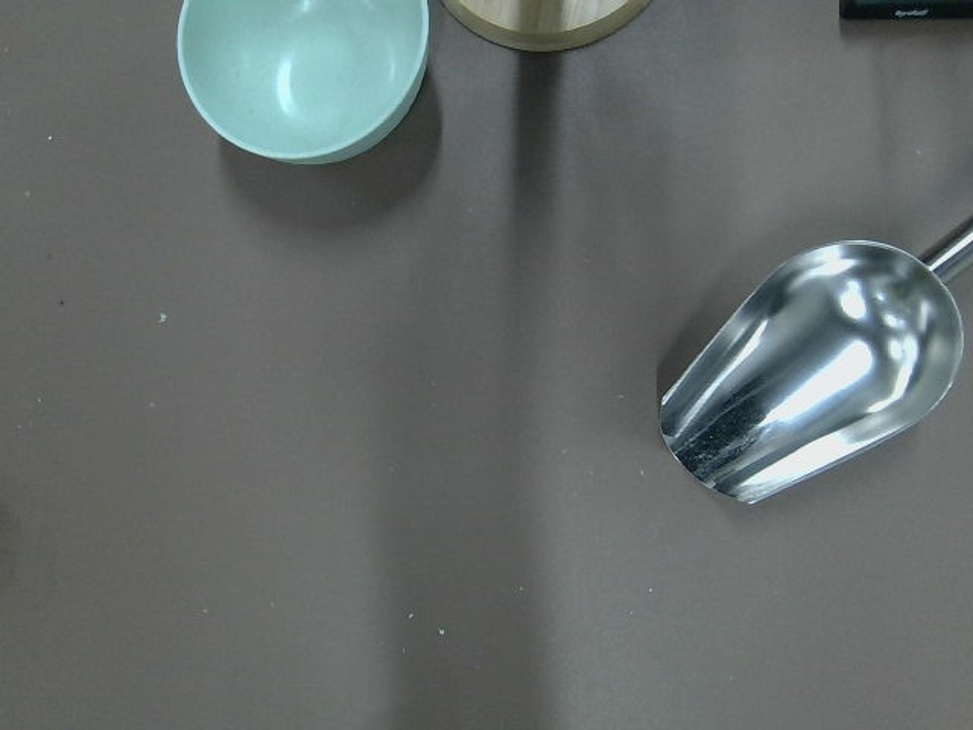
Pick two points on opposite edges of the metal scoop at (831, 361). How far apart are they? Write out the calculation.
Actual size ≈ 9.9 cm
Edge pixels: (782, 263), (873, 445)
Size in the image = √((873 − 782)² + (445 − 263)²) = 203 px
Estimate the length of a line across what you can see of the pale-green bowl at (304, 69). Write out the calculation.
Actual size ≈ 12.5 cm
Edge pixels: (183, 82), (421, 82)
Size in the image = 421 − 183 = 238 px
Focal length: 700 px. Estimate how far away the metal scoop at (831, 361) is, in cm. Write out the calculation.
Distance from the camera = focal length × actual size / size in the image = 700 × 9.9 / 203 = 34.1 cm
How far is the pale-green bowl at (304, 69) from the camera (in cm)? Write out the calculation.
Distance from the camera = focal length × actual size / size in the image = 700 × 12.5 / 238 = 36.8 cm
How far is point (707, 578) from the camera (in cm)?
37.6
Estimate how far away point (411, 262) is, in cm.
40.4
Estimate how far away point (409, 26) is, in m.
0.37
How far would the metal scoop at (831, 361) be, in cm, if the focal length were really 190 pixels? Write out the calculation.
Distance from the camera = focal length × actual size / size in the image = 190 × 9.9 / 203 = 9.3 cm
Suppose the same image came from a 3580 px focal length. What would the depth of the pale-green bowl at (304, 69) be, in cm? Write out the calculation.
Distance from the camera = focal length × actual size / size in the image = 3580 × 12.5 / 238 = 188.0 cm
